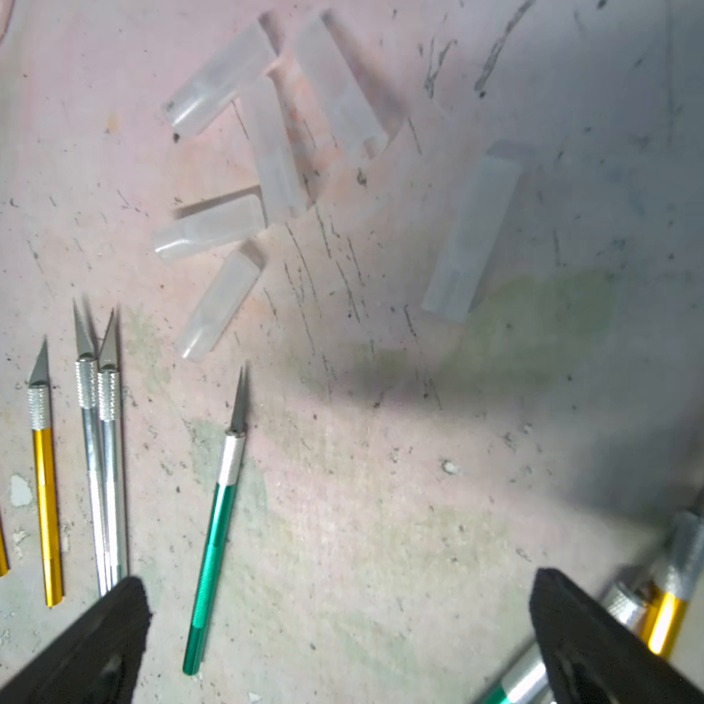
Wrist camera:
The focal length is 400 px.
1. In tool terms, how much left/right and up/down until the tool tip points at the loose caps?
Left 4.4 centimetres / up 6.3 centimetres
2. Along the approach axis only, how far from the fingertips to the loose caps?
9.1 centimetres
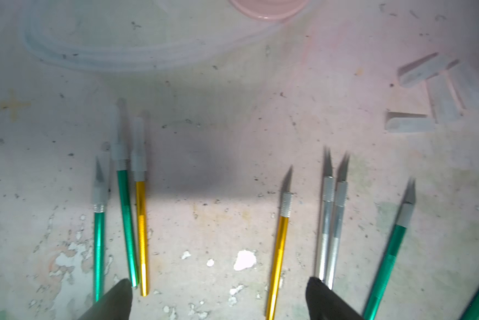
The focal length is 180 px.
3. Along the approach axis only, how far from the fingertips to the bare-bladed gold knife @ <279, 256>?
5.5 centimetres
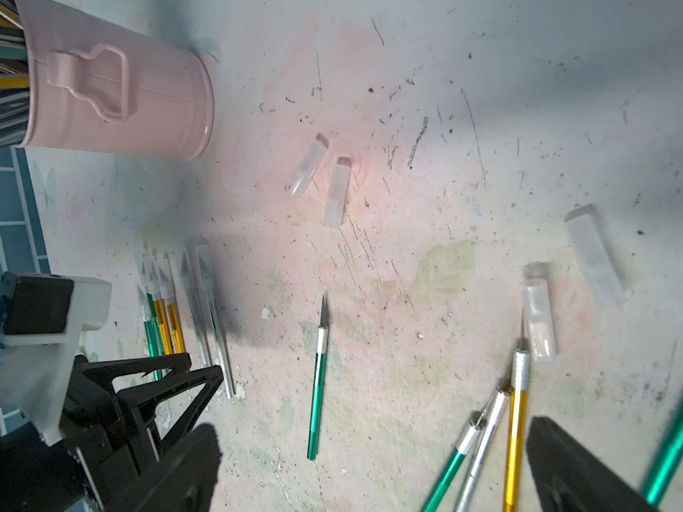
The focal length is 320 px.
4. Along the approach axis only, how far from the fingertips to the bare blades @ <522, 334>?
7.7 centimetres
